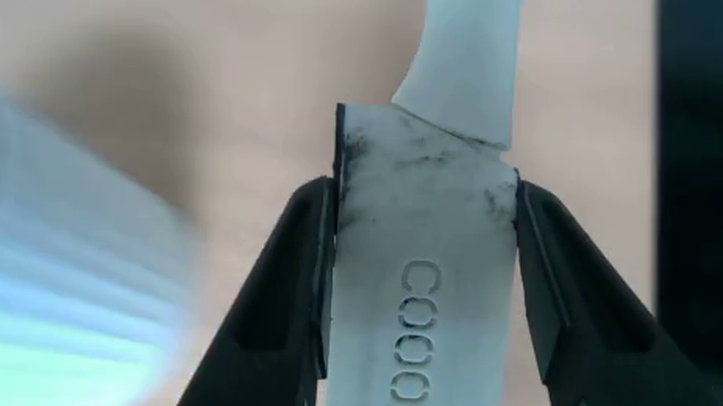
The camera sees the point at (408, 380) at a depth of 0.134 meters.
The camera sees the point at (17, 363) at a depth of 0.243 meters.
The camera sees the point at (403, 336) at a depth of 0.131 meters.
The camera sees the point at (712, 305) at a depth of 0.323 meters.
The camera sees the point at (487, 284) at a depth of 0.132 meters.
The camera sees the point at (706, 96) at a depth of 0.386 meters.
